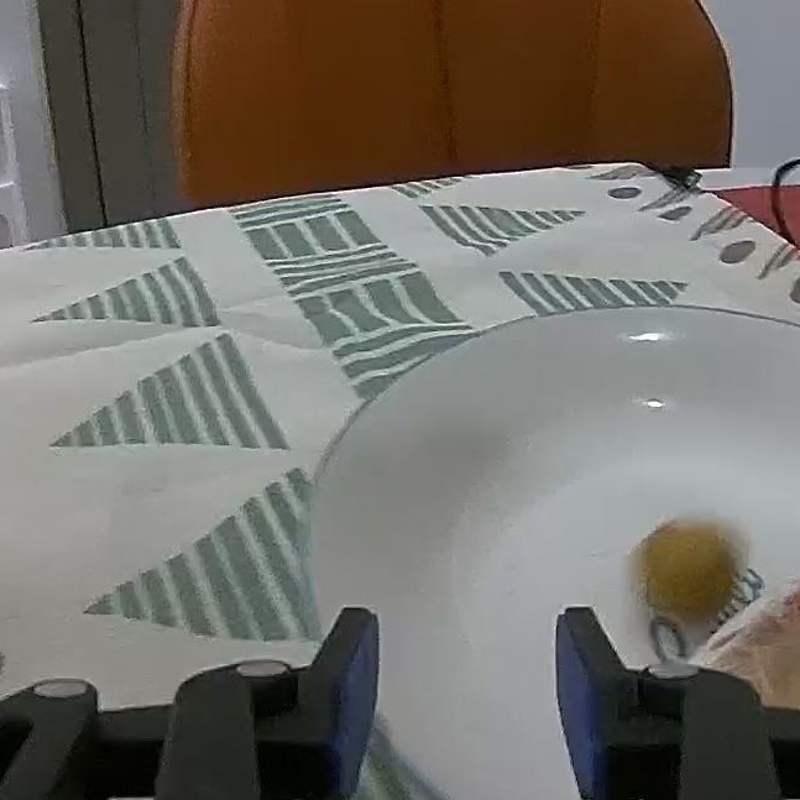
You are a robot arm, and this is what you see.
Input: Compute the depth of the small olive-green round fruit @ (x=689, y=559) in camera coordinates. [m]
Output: 0.223 m
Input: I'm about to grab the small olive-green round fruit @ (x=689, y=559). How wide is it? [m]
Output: 0.026 m
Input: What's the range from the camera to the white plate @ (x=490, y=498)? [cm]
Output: 25.2 cm
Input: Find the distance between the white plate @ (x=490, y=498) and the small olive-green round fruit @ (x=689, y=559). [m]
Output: 0.058 m
